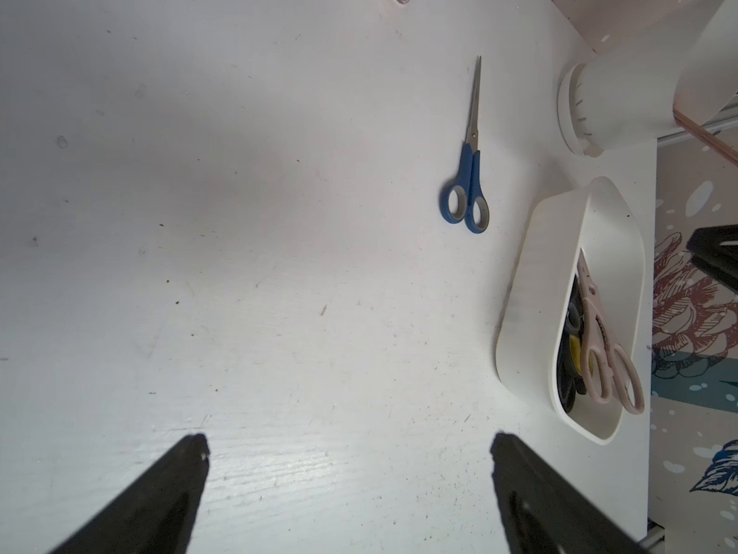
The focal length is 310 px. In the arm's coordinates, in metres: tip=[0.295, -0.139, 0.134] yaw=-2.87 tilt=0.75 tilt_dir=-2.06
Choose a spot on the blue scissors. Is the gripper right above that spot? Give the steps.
Blue scissors: pixel (465, 185)
Spot straight below the gripper: (247, 364)
Error right in the picture ≈ 0.200 m
Error up in the picture ≈ 0.136 m
Picture right, in the arm's axes = (cos(yaw), sin(yaw)) = (cos(-2.87), sin(-2.87)) = (-0.963, -0.268)
Picture up, in the arm's axes = (-sin(yaw), cos(yaw)) = (0.268, -0.963)
Move = error right × picture right + error up × picture up = 0.200 × (-0.963, -0.268) + 0.136 × (0.268, -0.963) = (-0.156, -0.185) m
Target = tip + move = (0.295, -0.139) + (-0.156, -0.185) = (0.139, -0.324) m
Distance to move = √((-0.156)² + (-0.185)²) = 0.242 m
Lined up (within 0.02 m)? 0.242 ≥ 0.02, so no
